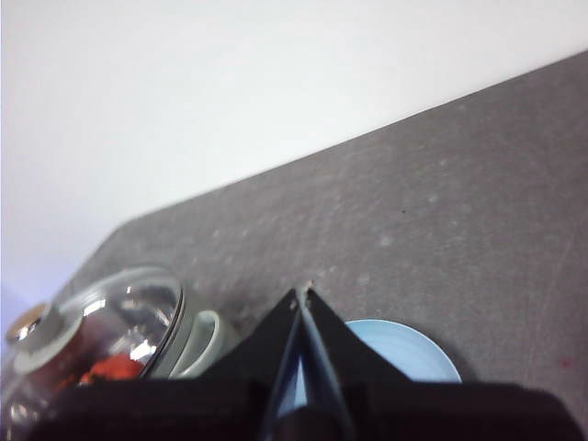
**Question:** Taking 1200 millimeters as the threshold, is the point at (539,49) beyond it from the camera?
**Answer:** No

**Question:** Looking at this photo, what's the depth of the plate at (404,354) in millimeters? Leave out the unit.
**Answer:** 372

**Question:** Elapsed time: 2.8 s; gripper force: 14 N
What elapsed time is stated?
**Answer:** 2.8 s

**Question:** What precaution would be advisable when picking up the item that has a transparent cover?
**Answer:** Keep it level and grip it securely.

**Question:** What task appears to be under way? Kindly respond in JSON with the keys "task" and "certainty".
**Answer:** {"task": "manipulating items on a tabletop, possibly moving something between a pot and a dish", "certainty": "low"}

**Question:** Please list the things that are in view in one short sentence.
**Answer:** A pot with a clear lid and something red inside, a light blue round dish, a dark grey surface and dark gripper fingers are in view.

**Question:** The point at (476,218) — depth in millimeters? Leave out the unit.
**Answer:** 473

